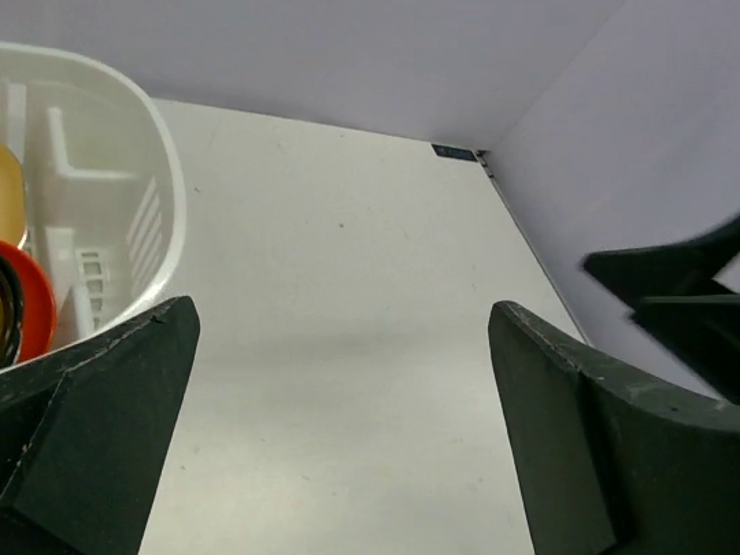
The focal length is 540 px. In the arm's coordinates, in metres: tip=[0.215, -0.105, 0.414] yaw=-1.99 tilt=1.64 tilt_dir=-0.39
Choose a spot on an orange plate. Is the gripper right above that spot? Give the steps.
Orange plate: pixel (39, 314)
Where the gripper would land: below the image
Offset right in the image ≈ -0.119 m
Offset up in the image ≈ 0.169 m
Image right, in the arm's axes = (cos(yaw), sin(yaw)) = (cos(-1.99), sin(-1.99)) = (-0.407, -0.913)
Image up, in the arm's axes = (-sin(yaw), cos(yaw)) = (0.913, -0.407)
Move = offset right × image right + offset up × image up = -0.119 × (-0.407, -0.913) + 0.169 × (0.913, -0.407) = (0.203, 0.040) m
New position = tip + move = (0.215, -0.105) + (0.203, 0.040) = (0.418, -0.065) m
Length of the move = √(0.203² + 0.040²) = 0.207 m
Lined up (within 0.02 m)? 0.207 ≥ 0.02, so no
